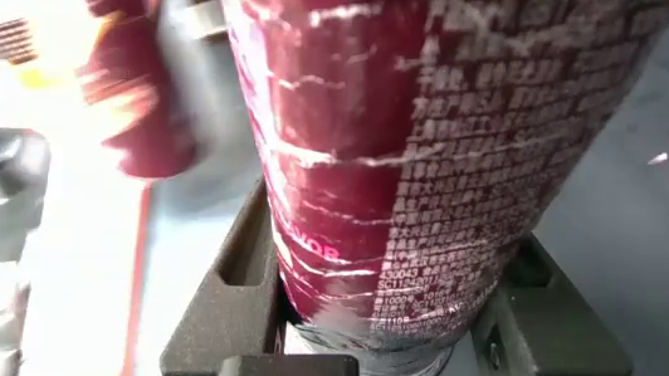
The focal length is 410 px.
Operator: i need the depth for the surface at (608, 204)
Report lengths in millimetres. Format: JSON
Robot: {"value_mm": 247}
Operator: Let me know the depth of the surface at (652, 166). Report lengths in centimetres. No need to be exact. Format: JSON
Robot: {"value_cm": 25}
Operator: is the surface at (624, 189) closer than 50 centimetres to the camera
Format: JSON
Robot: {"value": true}
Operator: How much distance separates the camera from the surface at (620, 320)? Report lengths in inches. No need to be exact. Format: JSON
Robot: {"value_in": 8}
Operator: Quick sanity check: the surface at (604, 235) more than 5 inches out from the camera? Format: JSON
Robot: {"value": true}
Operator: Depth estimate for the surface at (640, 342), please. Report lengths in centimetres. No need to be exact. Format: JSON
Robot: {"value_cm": 20}
